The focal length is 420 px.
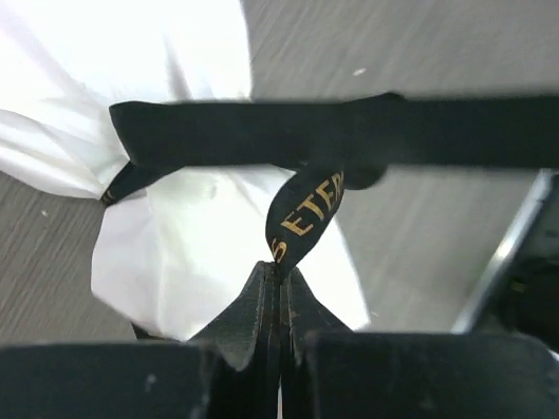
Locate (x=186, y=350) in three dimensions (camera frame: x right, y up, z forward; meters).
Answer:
(-0.008, -0.012, 0.034)

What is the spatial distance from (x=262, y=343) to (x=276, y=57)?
225 millimetres

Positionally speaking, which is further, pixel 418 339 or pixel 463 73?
pixel 463 73

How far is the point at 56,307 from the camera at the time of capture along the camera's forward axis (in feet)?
0.82

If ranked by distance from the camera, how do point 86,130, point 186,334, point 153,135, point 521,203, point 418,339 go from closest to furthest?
point 418,339
point 153,135
point 86,130
point 186,334
point 521,203

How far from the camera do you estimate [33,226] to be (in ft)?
0.80

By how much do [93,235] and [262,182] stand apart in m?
0.11

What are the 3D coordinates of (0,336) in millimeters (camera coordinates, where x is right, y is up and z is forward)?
(-164, -75, 243)

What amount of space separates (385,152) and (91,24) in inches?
5.60

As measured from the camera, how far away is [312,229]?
0.475 ft

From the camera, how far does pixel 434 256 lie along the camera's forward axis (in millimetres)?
302

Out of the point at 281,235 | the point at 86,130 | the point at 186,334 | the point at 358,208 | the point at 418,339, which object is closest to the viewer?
the point at 418,339

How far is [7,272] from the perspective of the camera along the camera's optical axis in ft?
0.79

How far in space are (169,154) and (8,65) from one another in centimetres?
8.5

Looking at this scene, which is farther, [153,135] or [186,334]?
[186,334]

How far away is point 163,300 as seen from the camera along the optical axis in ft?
0.71

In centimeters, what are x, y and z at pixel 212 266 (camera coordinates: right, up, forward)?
(-3.7, -3.2, 23.0)

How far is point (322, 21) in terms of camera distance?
27.0 centimetres

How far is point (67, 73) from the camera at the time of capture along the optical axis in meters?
0.19

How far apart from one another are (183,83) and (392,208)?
0.16 m

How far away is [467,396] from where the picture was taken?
0.03m

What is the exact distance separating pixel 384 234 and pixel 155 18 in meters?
0.20
